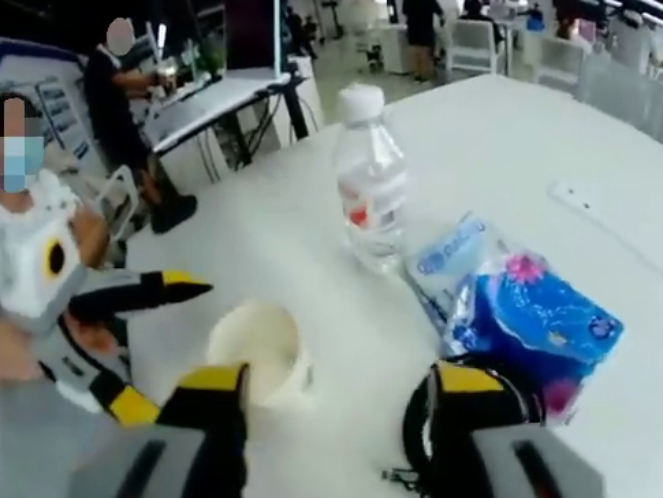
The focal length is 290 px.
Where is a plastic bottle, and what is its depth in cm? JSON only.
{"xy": [368, 155], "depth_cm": 20.7}
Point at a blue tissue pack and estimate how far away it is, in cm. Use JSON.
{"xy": [492, 297], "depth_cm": 19.6}
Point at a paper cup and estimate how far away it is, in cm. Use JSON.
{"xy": [259, 333], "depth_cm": 21.0}
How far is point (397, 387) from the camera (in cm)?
20.5
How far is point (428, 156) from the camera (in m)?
0.44
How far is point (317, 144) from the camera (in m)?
0.55
